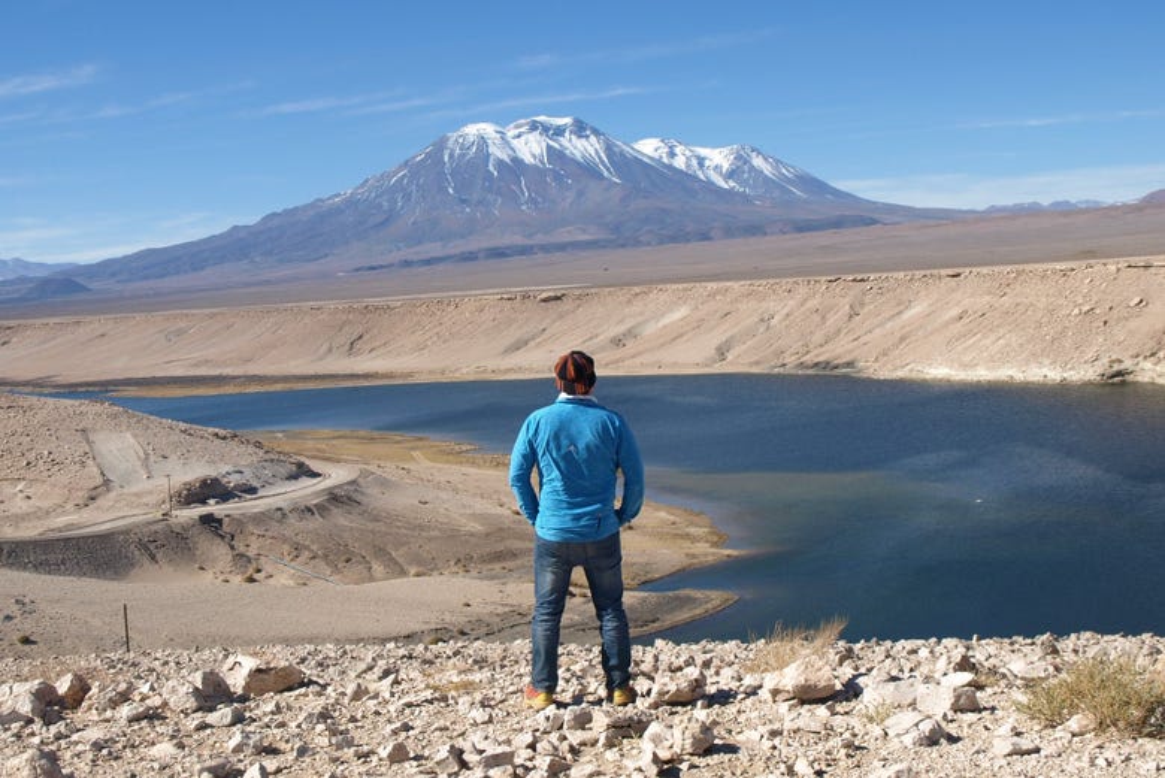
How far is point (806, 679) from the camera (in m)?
6.164
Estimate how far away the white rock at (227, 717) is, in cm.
655.5
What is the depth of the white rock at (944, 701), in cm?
580.1
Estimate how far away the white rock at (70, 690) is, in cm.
724.2
